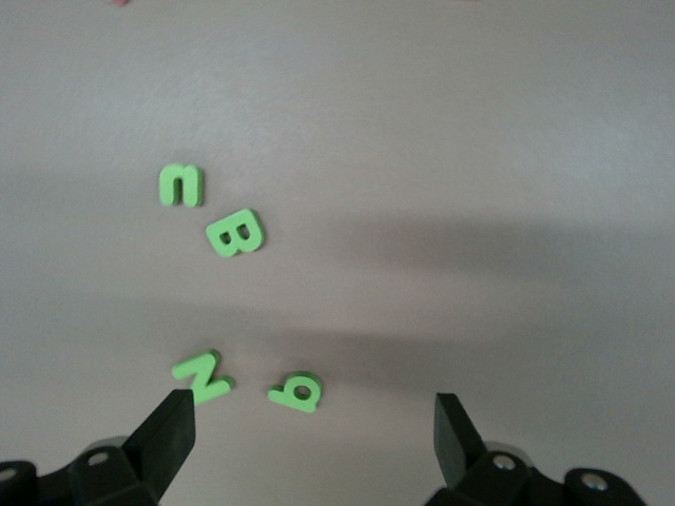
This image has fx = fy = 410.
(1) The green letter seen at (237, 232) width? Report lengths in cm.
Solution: 2.3
